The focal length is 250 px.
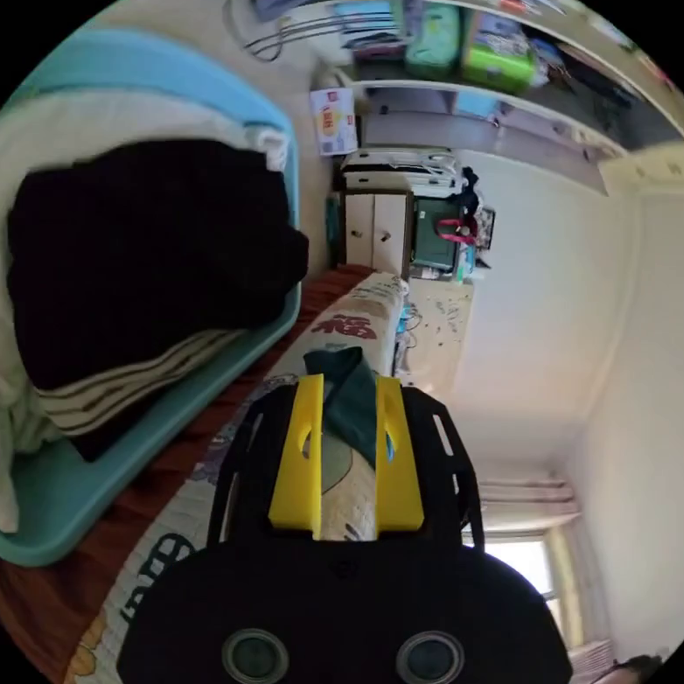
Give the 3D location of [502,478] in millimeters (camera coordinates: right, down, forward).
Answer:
(1728, 1405, 2007)

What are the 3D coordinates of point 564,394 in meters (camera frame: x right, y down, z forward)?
(2.242, 0.447, 1.806)

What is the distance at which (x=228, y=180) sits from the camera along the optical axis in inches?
8.95

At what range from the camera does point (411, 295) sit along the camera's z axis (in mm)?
1831

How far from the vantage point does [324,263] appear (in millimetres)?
1389

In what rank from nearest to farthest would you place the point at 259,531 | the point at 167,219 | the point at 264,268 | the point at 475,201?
the point at 259,531
the point at 167,219
the point at 264,268
the point at 475,201

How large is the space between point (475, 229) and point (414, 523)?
5.713 feet

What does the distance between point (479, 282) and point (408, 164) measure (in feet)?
3.61

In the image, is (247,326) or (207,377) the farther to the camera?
(247,326)

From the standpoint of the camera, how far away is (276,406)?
97 millimetres

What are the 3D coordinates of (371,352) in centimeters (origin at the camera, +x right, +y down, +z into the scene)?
(4.6, 1.7, 37.8)

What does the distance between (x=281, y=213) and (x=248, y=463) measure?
350 mm

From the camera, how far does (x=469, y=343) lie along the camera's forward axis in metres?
1.96

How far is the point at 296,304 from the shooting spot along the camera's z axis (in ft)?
1.38

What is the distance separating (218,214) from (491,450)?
9.678ft

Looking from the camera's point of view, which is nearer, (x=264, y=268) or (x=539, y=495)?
(x=264, y=268)

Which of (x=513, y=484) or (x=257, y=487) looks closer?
(x=257, y=487)

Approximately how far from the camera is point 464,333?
6.285ft

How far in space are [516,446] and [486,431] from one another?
0.46m

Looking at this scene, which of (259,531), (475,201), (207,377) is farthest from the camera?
(475,201)

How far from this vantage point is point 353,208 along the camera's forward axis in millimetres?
1303

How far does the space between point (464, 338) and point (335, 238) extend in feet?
4.36

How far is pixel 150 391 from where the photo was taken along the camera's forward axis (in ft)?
0.59
